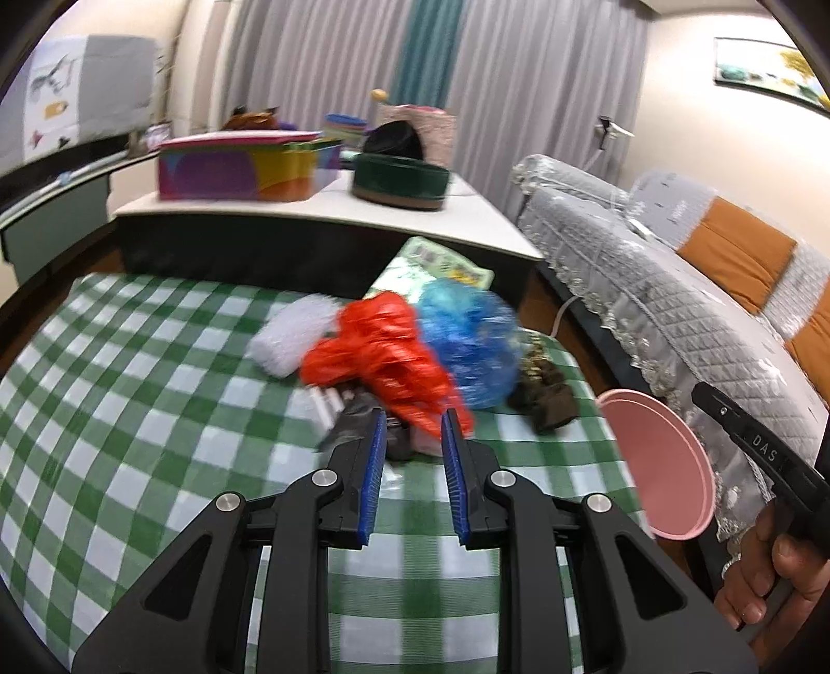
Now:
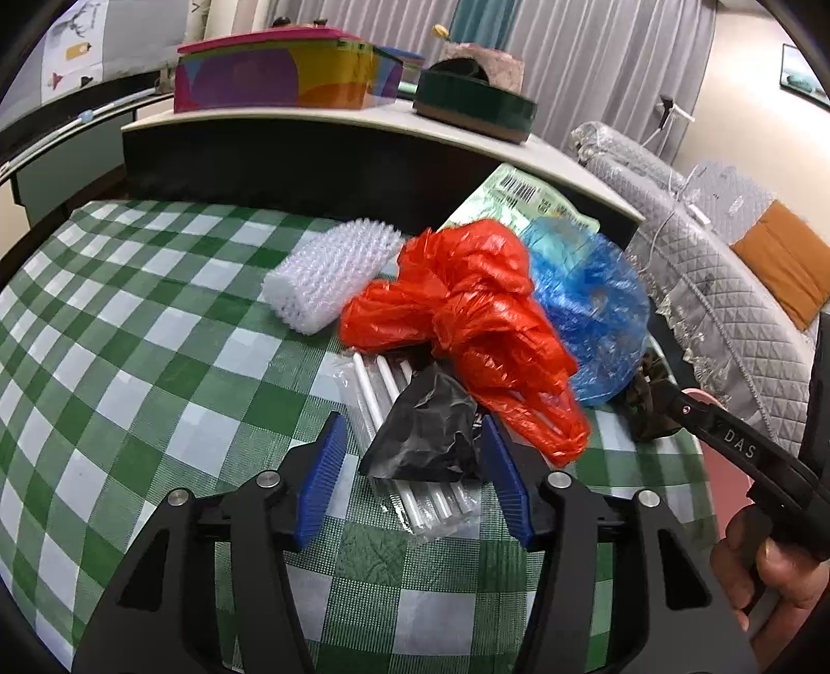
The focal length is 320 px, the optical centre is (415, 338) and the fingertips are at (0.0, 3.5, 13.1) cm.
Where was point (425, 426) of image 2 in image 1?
[351, 426]
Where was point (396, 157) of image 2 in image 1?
[335, 239]
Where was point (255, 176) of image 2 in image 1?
[231, 258]
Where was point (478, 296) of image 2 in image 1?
[378, 344]
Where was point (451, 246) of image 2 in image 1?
[363, 313]
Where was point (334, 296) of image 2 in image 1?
[297, 351]
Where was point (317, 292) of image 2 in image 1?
[285, 349]
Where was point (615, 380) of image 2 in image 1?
[500, 388]
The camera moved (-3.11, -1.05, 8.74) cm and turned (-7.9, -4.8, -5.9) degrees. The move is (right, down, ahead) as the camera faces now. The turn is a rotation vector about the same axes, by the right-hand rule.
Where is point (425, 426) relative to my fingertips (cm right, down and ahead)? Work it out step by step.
Match in image 1: (351, 426)
Lens distortion: small
Without the rotation = (351, 426) rotated by (7.9, 4.8, 5.9) degrees = (374, 374)
Shift in y = 374 − 426 = -52 px
Pixels from centre = 374 − 338 = 36 px
Depth = (focal length × move down − pixels from centre × move ahead) ÷ shift = (320 × (-1.05) − 36 × 8.74) ÷ (-52) = (-336 − 314.64) ÷ (-52) = -650.64 ÷ (-52) = 12.5 cm
Right of the camera ≈ 0.4 cm
Down from the camera ≈ 3.6 cm
Offset = (right, down, depth) − fingertips = (0.4, 3.6, 12.5) − (0.0, 3.5, 13.1) = (0.4, 0.1, -0.6) cm
If I closed now, would that point be between the fingertips? yes
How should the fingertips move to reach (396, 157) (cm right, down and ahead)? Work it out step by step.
Match in image 1: (335, 239)
Lens distortion: too large to triangulate
Estimated depth ≈ 23.1 cm
Right of the camera ≈ -1.6 cm
Down from the camera ≈ -14.7 cm
Offset = (right, down, depth) − fingertips = (-1.6, -14.7, 23.1) − (0.0, 3.5, 13.1) = (-1.6, -18.2, 10.0) cm
If I closed now, would that point be between the fingertips? no
